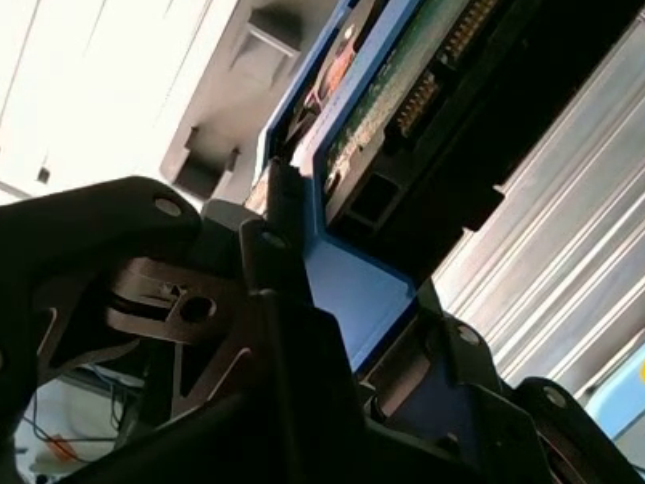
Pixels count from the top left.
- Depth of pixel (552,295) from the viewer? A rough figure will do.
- 55 cm.
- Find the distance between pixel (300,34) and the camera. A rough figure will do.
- 43 cm.
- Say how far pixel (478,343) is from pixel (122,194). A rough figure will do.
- 7 cm.
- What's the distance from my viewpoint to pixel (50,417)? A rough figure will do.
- 146 cm.
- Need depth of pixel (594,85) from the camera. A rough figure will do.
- 47 cm.
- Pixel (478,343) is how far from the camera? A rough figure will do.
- 13 cm.
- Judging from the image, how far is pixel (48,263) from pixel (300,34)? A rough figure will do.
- 38 cm.
